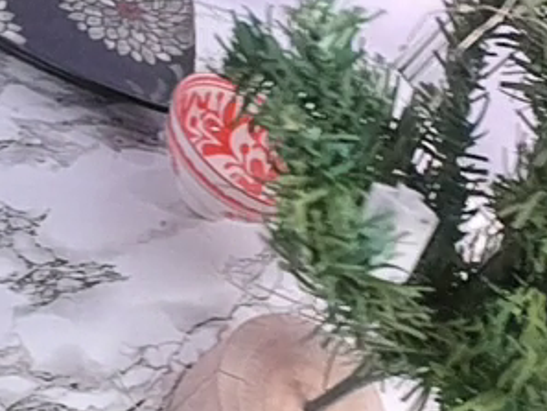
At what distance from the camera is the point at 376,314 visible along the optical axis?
0.138 metres

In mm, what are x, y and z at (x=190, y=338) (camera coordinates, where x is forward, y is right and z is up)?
(340, -46, -74)

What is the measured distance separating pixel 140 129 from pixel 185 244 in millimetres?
97

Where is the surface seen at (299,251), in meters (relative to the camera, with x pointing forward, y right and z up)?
(0.136, 0.006, -0.010)

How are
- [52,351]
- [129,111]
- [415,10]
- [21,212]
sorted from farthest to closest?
[415,10], [129,111], [21,212], [52,351]

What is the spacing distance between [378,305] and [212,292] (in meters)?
0.245

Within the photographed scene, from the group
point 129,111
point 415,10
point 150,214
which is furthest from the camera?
point 415,10

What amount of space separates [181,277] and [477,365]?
0.235 m

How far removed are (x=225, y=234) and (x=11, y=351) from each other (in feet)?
0.586

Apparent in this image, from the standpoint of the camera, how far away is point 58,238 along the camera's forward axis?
12.82 inches

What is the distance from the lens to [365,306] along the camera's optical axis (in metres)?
0.137

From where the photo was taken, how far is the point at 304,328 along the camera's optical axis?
32.7 centimetres

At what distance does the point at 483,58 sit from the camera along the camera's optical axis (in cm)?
18.4

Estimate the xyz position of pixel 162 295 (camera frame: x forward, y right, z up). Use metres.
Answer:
(0.348, -0.063, -0.052)

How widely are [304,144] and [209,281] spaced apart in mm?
244

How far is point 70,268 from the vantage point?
1.044 ft

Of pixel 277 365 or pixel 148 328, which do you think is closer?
pixel 277 365

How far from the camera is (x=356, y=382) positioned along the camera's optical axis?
0.279 meters

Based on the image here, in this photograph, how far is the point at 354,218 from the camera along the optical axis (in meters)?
0.144

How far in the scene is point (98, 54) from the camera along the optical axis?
439 mm

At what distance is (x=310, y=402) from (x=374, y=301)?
17.0cm

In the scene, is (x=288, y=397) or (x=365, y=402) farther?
(x=365, y=402)
